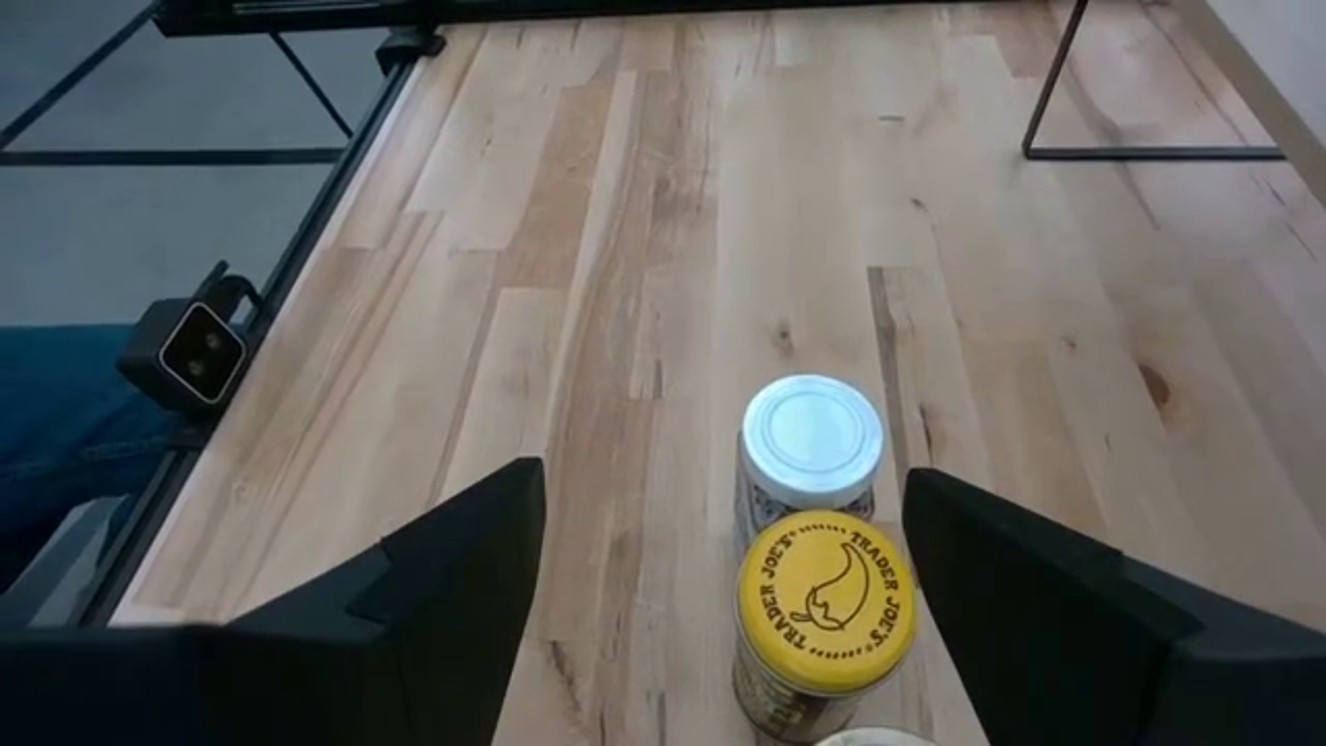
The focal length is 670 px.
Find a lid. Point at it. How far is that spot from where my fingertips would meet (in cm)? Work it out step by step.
Where the fingertips would meet: at (729, 493), depth ≈ 10.9 cm
Lid: at (825, 593), depth ≈ 18.1 cm
Forward = object depth − fingertip depth = 18.1 − 10.9 = 7.2 cm
Right of the fingertips ≈ 3.3 cm
Down from the fingertips ≈ 4.0 cm
Straight-line distance = √(forward² + right² + down²) = √(7.2² + 3.3² + 4.0²) = 8.9 cm
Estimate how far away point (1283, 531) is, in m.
0.29
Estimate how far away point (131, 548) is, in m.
0.33
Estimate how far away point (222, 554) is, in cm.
32.3
